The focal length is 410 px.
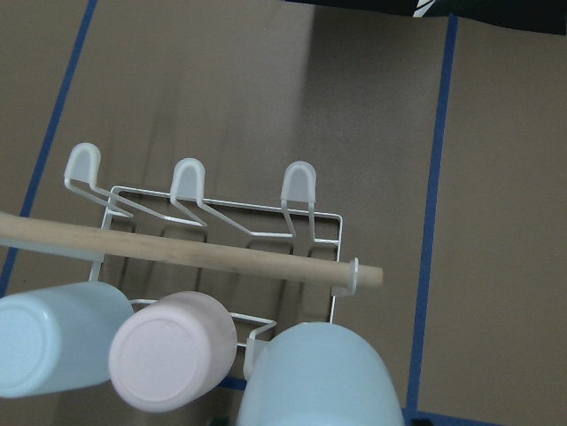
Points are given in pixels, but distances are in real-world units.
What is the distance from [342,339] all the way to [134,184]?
31.3 cm

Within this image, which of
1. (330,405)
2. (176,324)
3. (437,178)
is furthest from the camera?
(437,178)

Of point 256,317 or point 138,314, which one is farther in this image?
point 256,317

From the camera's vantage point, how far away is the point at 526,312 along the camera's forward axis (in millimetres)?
377

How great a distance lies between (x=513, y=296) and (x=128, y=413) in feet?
1.211

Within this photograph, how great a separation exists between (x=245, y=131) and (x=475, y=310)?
282 millimetres

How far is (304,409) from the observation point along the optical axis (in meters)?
0.129

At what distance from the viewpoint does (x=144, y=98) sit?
43.8 cm

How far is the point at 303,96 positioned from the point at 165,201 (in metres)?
0.180

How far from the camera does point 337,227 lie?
401 millimetres

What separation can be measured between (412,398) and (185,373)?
0.232 metres

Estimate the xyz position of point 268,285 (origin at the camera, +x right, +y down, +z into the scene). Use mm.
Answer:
(-15, 70, 390)

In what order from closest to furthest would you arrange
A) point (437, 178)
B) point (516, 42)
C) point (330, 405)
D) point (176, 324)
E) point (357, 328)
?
point (330, 405) → point (176, 324) → point (357, 328) → point (437, 178) → point (516, 42)

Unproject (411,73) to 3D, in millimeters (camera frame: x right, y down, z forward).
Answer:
(134, -146, 433)

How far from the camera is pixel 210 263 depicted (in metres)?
0.223

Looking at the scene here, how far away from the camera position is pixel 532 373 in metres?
0.365

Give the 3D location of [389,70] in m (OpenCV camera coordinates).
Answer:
(0.111, -0.150, 0.435)

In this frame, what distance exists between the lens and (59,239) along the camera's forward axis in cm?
22.9

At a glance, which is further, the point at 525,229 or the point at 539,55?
the point at 539,55

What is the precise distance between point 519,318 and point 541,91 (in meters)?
0.233

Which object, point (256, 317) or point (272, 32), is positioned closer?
point (256, 317)

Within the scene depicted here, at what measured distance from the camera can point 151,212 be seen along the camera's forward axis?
40.5 centimetres

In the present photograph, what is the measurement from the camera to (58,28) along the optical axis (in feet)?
1.510
